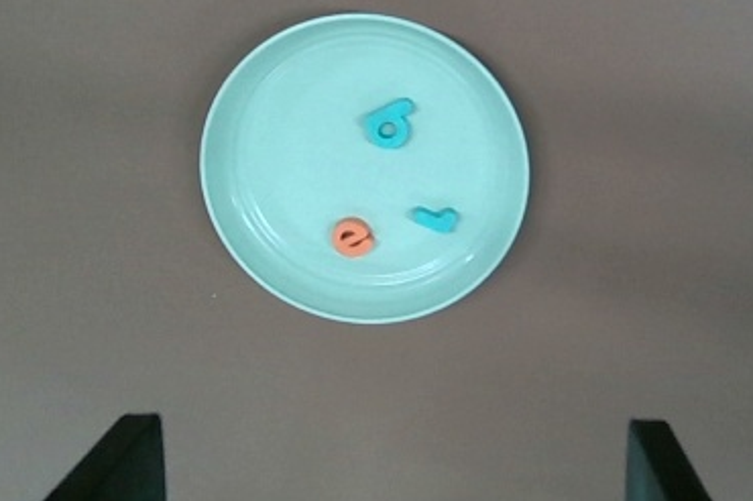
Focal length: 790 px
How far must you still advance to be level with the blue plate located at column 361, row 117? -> around 12.9 in
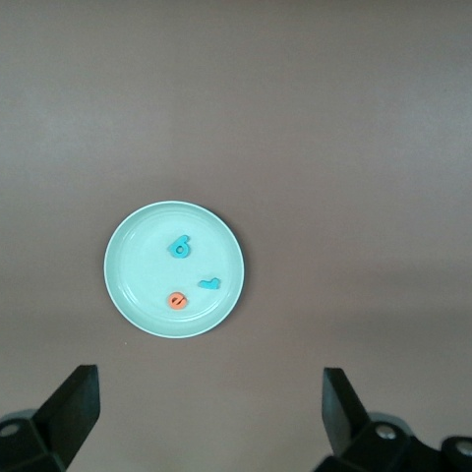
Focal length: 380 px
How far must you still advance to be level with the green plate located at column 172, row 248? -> around 15.3 in
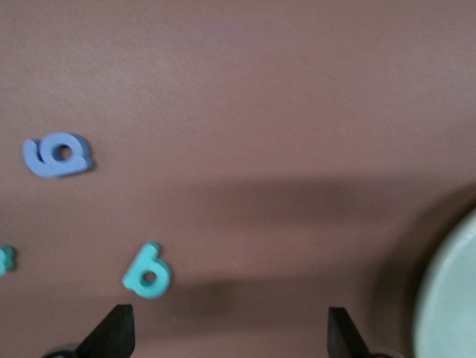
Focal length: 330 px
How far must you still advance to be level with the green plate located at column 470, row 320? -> around 2.3 in
